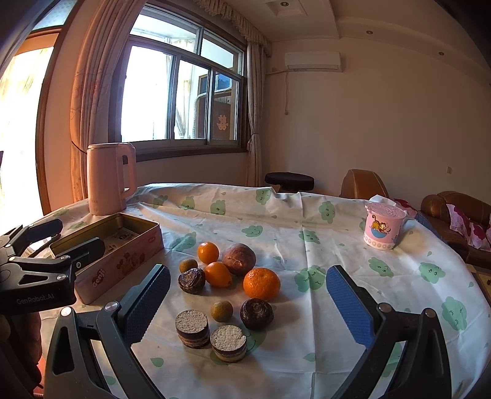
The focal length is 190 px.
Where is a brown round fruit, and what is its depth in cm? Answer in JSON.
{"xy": [239, 258], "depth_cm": 25.1}
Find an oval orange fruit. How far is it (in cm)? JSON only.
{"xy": [261, 283], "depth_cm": 21.3}
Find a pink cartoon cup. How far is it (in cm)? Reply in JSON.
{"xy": [384, 219], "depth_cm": 31.5}
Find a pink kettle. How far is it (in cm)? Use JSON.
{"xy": [108, 194], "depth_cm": 45.0}
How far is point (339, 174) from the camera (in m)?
2.252
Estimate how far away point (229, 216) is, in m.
0.486
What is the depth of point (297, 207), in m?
0.465
